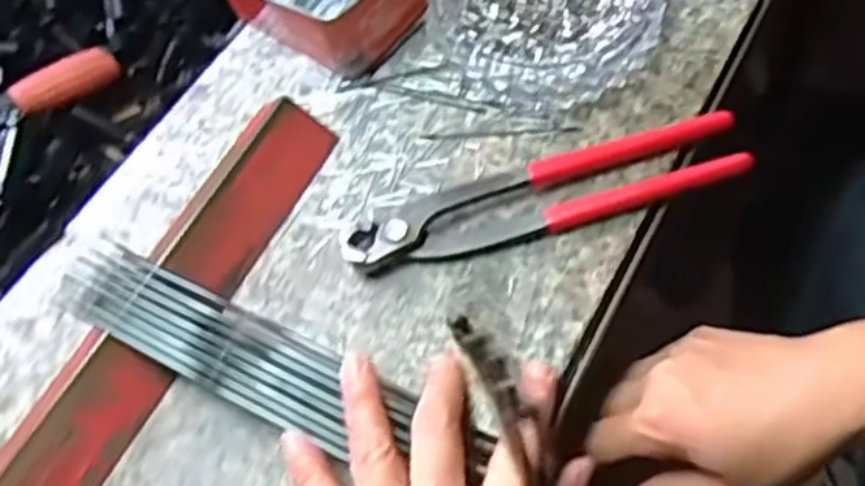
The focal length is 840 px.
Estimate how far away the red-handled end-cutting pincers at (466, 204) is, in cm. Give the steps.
Edge pixels: (344, 261), (748, 152)
Physical size ≈ 20.1 cm
Size in pixels = √((748 − 344)² + (261 − 152)²) = 418 px
Depth = focal length × physical size ÷ size in pixels = 840 × 20.1 ÷ 418 = 40.4 cm
